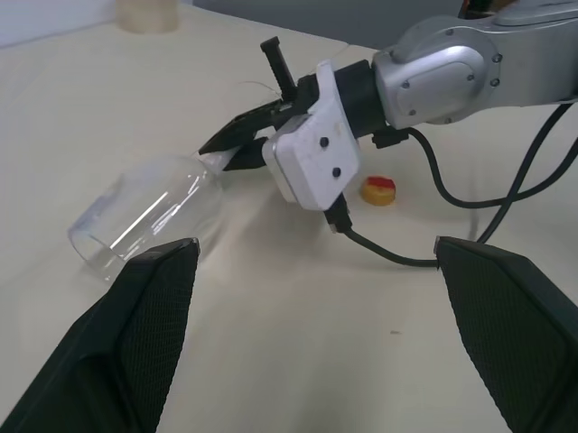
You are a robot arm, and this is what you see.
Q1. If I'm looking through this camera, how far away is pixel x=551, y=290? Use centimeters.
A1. 6.7 centimeters.

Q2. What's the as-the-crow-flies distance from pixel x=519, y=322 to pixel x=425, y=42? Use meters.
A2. 0.184 meters.

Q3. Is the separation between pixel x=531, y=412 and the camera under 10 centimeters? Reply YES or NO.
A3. YES.

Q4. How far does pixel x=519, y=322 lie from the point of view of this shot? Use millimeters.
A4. 68 millimeters.

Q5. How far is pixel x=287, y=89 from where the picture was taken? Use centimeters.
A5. 23.7 centimeters.

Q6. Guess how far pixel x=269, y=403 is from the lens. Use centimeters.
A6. 18.2 centimeters.

